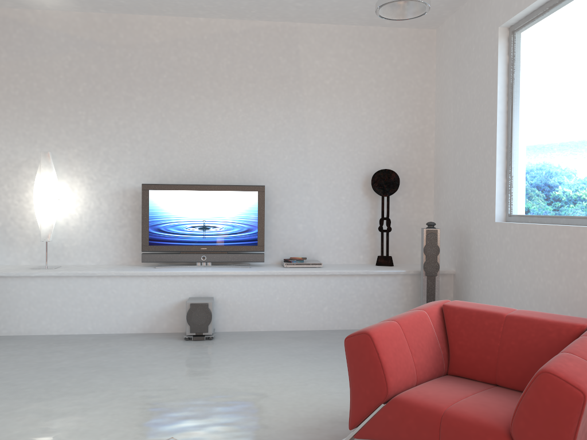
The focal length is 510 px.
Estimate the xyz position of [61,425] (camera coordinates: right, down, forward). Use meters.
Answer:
(-1.38, 1.23, 3.02)

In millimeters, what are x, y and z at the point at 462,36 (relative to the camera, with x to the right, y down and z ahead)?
(1812, -1960, 5439)

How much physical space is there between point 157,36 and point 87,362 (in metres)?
3.64

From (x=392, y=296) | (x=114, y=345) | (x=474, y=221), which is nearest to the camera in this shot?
(x=114, y=345)

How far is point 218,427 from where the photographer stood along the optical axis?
3028 millimetres

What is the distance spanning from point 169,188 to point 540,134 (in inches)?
147

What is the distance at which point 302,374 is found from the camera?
401 cm

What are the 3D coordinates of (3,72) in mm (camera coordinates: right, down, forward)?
(-3220, -1637, 5637)

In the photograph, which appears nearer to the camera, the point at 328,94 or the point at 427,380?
the point at 427,380

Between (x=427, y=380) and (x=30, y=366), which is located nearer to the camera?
(x=427, y=380)

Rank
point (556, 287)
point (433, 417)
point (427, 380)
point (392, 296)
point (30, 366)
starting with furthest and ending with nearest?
point (392, 296) > point (30, 366) > point (556, 287) > point (427, 380) > point (433, 417)

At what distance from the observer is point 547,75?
4.17 meters

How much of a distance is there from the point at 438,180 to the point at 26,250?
4.81 m

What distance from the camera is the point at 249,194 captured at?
5.73m

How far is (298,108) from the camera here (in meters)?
6.01

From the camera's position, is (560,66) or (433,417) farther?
(560,66)

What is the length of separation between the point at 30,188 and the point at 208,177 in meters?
1.98

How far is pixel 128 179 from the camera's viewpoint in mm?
5813

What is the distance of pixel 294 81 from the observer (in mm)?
5997

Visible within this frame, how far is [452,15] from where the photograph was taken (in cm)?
570

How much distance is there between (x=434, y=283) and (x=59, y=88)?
4628 mm

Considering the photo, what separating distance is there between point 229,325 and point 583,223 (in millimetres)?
3437

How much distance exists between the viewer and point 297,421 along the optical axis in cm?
312
